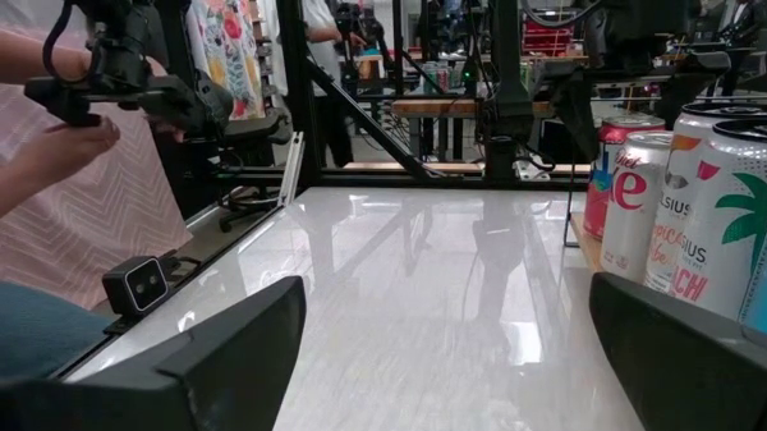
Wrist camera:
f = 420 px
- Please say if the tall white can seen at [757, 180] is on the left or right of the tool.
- Right
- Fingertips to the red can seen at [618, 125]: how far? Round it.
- ~0.35 m
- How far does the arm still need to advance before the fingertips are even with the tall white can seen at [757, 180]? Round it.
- ~0.07 m
